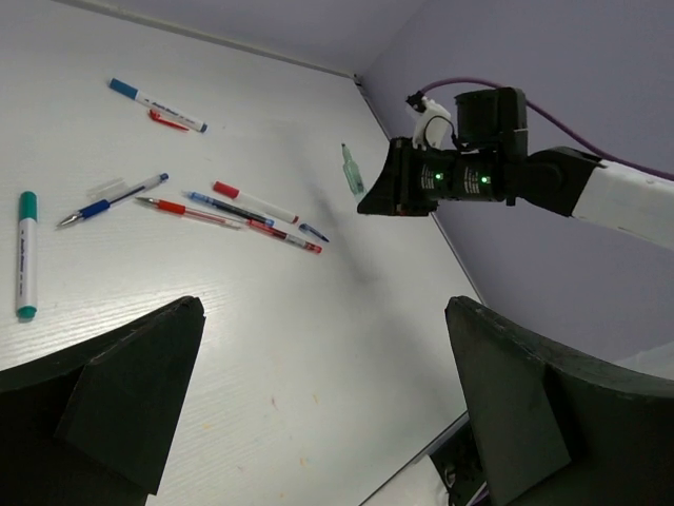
| sensor-to-surface at (x=295, y=241) distance | 0.56 m |
| the surface at (x=295, y=241) → the surface at (x=268, y=18) length | 0.44 m |
| which nearer the surface at (x=268, y=18) vs the surface at (x=41, y=244) | The surface at (x=41, y=244) |
| camera range to the surface at (x=609, y=209) | 0.38 m |
| depth of the surface at (x=163, y=61) | 0.58 m |
| the surface at (x=313, y=295) depth (from camera) | 0.54 m |
| the surface at (x=209, y=61) camera distance | 0.64 m |
| measured distance the surface at (x=209, y=61) to the surface at (x=163, y=61) | 0.08 m |
